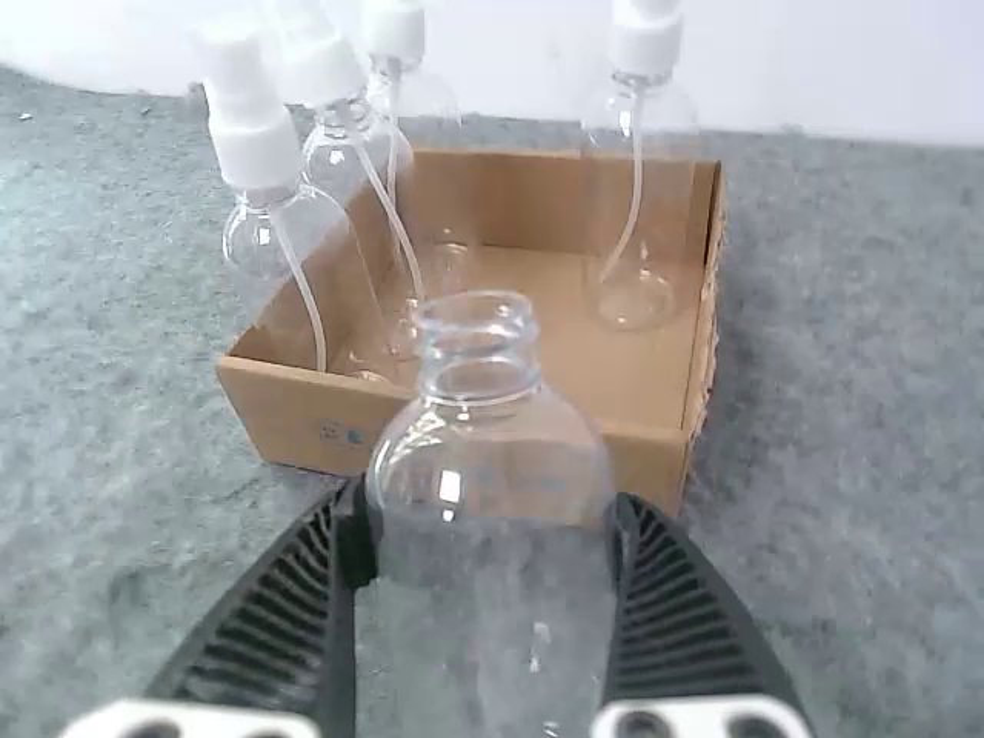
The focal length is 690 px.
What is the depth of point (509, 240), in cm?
38.3
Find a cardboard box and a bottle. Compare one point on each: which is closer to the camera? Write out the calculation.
Cardboard box: at (525, 254), depth ≈ 38.1 cm
Bottle: at (489, 477), depth ≈ 11.6 cm
Compare the depths: 11.6 < 38.1
Closer: bottle
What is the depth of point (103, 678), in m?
0.209
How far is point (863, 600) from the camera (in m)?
0.213
